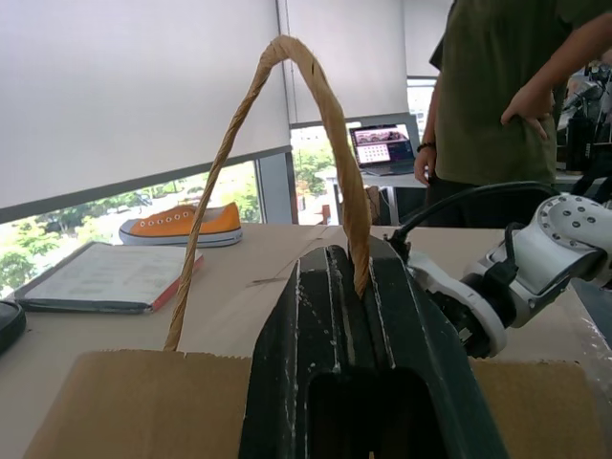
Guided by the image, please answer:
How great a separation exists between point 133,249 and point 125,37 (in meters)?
0.611

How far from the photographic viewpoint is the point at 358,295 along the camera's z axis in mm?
68

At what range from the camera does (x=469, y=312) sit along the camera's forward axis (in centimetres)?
27.2

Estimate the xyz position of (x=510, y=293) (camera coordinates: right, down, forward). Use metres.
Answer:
(0.149, 0.045, 0.277)

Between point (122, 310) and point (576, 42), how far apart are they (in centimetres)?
105.2

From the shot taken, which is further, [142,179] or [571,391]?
[142,179]

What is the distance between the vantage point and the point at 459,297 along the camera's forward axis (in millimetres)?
269

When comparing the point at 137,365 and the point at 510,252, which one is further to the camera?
the point at 510,252

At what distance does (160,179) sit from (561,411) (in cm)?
109.8

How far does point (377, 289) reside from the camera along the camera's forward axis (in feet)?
0.217

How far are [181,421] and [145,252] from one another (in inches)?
22.79

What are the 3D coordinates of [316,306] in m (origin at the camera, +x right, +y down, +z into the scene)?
(0.002, 0.013, 0.065)

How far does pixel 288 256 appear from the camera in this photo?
63.9 centimetres

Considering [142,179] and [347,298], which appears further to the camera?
[142,179]

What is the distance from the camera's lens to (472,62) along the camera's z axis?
3.094 ft

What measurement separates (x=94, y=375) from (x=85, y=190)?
900mm

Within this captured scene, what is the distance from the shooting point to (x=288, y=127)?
5.404ft

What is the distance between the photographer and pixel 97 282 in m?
0.551

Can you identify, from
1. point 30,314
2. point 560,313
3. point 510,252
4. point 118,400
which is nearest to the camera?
point 118,400

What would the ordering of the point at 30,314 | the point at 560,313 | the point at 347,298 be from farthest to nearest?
the point at 30,314 → the point at 560,313 → the point at 347,298

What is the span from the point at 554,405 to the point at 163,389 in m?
0.089

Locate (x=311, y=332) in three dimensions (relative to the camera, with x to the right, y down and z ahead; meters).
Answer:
(0.001, 0.016, 0.061)

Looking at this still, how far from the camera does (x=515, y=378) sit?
83 mm
